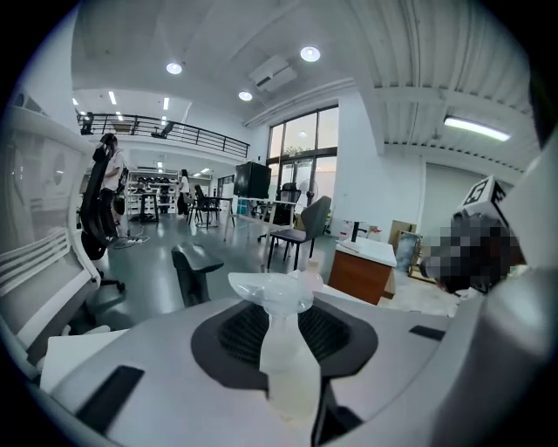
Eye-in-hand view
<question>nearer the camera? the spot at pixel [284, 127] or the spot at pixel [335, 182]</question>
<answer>the spot at pixel [335, 182]</answer>
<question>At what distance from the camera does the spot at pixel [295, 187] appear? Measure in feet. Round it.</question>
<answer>8 ft</answer>
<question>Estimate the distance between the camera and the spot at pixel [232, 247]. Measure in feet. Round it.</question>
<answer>6 ft</answer>
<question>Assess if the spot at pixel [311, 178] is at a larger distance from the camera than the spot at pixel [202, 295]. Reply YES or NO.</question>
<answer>YES</answer>
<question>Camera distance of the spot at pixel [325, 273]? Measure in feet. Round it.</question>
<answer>5 ft</answer>
